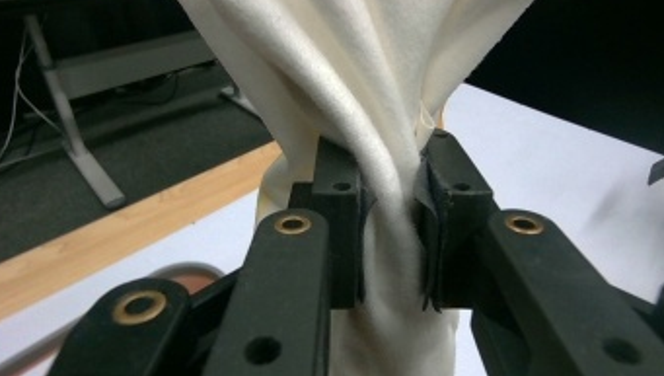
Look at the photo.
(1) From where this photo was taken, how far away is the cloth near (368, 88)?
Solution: 0.091 m
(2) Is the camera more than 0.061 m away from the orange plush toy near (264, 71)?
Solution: orange plush toy not visible
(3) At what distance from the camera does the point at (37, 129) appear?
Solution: 1.825 m
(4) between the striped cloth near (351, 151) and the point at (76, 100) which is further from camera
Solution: no striped cloth visible
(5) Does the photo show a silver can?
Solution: no
